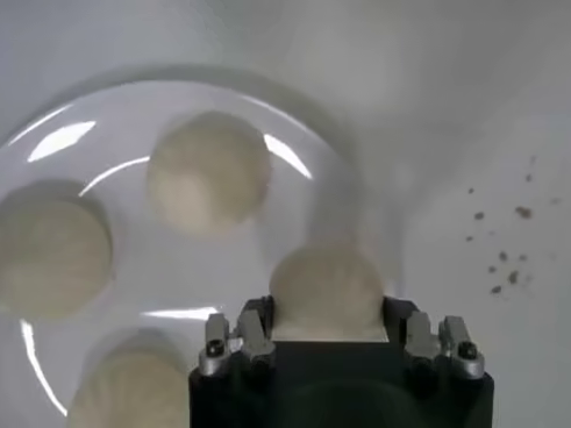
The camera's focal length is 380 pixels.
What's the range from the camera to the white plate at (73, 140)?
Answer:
27.7 cm
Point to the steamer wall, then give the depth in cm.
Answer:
can't see any steamer wall
